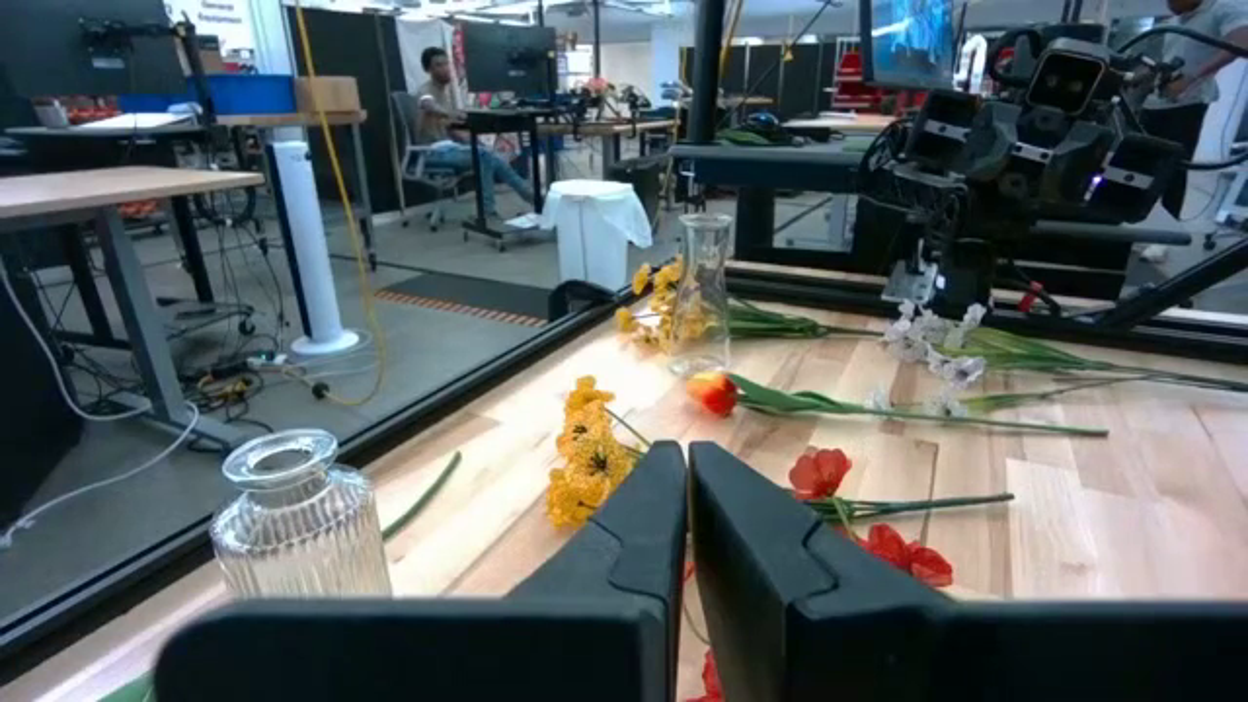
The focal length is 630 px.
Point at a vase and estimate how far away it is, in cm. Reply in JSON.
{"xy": [699, 314], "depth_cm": 57.1}
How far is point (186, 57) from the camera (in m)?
2.602
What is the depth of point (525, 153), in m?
4.814
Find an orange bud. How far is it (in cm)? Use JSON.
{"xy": [708, 387], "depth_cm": 50.3}
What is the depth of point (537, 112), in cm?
442.8
